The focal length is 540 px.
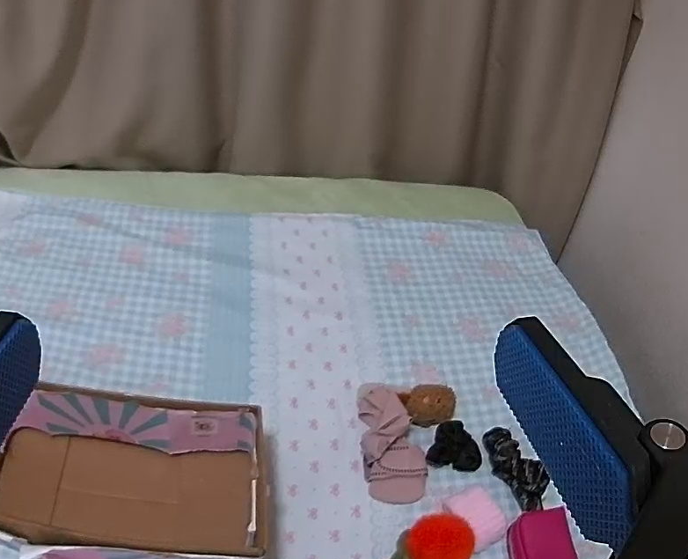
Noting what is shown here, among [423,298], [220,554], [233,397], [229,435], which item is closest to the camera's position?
[220,554]

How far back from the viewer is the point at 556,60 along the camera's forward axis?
832 mm

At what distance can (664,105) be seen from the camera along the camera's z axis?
73.5cm

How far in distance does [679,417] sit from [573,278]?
0.399 meters

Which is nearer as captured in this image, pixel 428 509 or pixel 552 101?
pixel 428 509

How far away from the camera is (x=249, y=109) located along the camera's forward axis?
87.2 cm

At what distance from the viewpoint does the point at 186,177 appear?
3.021 ft

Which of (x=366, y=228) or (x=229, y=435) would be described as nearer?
(x=229, y=435)

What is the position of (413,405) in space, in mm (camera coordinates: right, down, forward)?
(79, 143, 597)

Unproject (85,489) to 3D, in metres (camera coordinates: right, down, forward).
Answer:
(-0.235, 0.212, 0.450)

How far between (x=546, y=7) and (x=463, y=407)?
2.083 ft

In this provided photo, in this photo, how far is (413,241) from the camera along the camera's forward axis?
33.98 inches

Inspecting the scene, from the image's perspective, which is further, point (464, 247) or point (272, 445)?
point (464, 247)

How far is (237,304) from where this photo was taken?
70.4cm

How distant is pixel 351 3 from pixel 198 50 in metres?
0.259

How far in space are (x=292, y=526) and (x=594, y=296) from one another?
742 mm

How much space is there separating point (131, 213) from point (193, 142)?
168 millimetres

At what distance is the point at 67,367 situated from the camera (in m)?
0.571

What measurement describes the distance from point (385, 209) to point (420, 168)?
0.127 meters

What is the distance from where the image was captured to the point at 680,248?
0.731 meters

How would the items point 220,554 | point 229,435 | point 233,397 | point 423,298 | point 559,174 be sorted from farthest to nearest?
point 559,174 → point 423,298 → point 233,397 → point 229,435 → point 220,554

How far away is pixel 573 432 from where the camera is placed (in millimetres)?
91

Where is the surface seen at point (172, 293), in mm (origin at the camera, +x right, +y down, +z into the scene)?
(-226, 23, 697)
